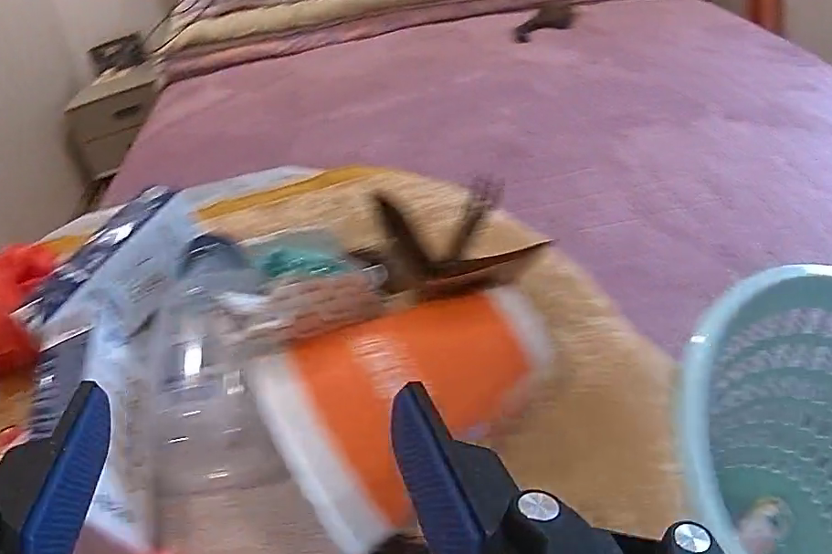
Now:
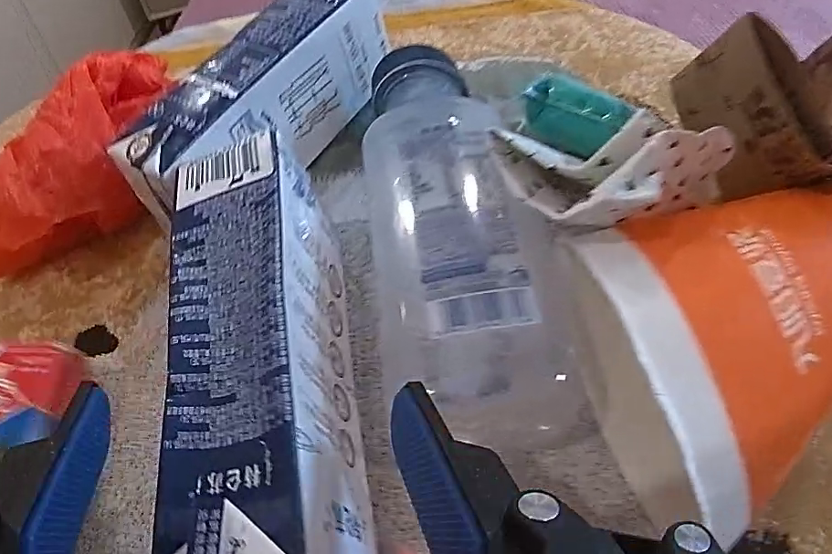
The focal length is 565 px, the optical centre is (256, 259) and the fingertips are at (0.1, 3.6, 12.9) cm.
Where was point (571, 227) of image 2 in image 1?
[254, 346]
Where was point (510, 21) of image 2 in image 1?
[307, 197]
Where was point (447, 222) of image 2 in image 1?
[183, 350]
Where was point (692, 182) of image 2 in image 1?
[355, 309]
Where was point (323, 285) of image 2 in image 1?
[127, 389]
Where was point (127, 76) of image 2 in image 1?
[29, 263]
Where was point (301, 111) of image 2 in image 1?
[134, 285]
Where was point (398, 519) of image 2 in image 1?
[174, 524]
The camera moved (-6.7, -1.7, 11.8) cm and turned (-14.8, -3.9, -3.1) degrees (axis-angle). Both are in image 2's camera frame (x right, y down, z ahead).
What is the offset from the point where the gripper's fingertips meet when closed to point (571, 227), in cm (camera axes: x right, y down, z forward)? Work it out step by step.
Same point in image 1: (254, 346)
Lens distortion: too large to triangulate
Depth by eye ~ 12.7 cm
Right of the camera ~ 8.0 cm
Down from the camera ~ -0.8 cm
From the fingertips = (right, down, depth) - fingertips = (8.0, -0.8, 12.7) - (0.1, 3.6, 12.9) = (7.9, -4.4, -0.2) cm
If I closed now, would that point be between the fingertips? no
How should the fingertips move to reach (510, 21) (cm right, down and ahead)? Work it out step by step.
Same point in image 1: (307, 197)
Lens distortion: too large to triangulate
Depth by eye ~ 26.5 cm
Right of the camera ~ 13.8 cm
Down from the camera ~ -13.0 cm
From the fingertips = (right, down, depth) - fingertips = (13.8, -13.0, 26.5) - (0.1, 3.6, 12.9) = (13.7, -16.6, 13.6) cm
If I closed now, would that point be between the fingertips? no
